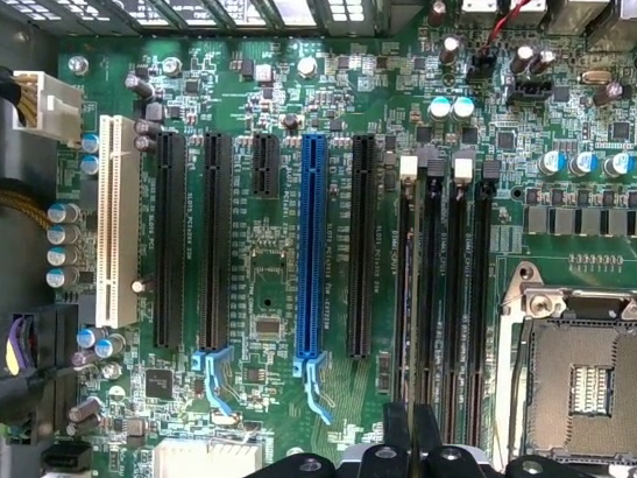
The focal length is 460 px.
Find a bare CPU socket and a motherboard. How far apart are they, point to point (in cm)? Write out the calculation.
Bare CPU socket: pixel (595, 384), depth ≈ 18.7 cm
Motherboard: pixel (256, 275), depth ≈ 19.7 cm
Offset in the image plane ≈ 14.8 cm
Depth offset = 19.7 - 18.7 = 1.0 cm
Distance = √(offset in the image plane² + depth offset²) = √(14.8² + 1.0²) = 14.8 cm
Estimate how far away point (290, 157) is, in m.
0.195
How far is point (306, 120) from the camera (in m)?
0.194
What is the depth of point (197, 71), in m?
0.196
